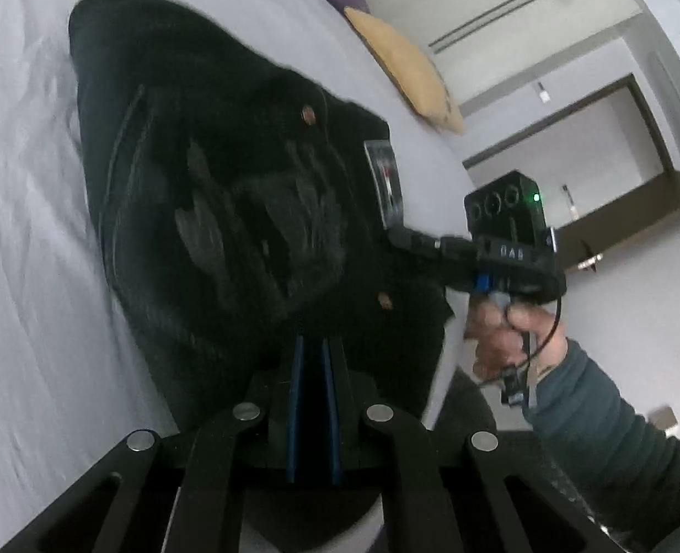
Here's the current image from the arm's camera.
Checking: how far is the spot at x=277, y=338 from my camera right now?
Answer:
13.5 centimetres
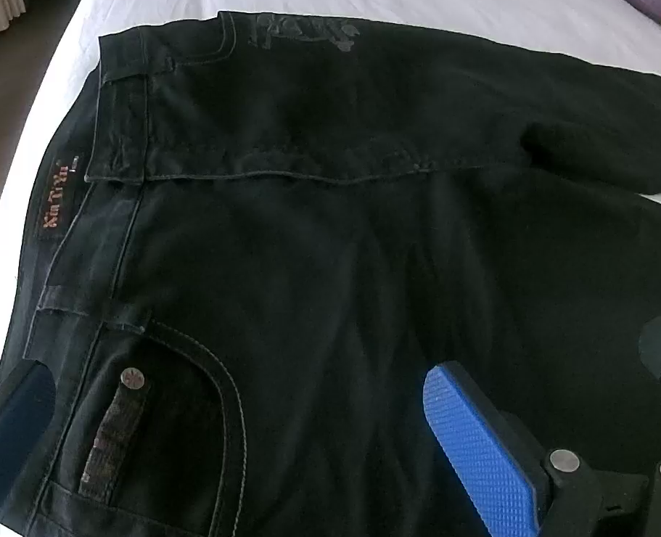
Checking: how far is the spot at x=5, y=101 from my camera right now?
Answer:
102.7 centimetres
